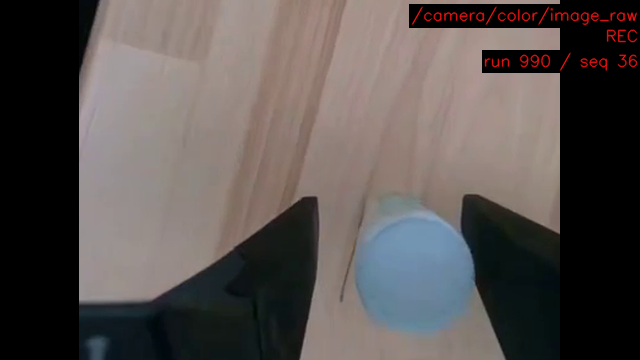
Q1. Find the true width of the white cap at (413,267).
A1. Roughly 27 millimeters.

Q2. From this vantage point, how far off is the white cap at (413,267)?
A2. Its depth is about 87 millimeters.

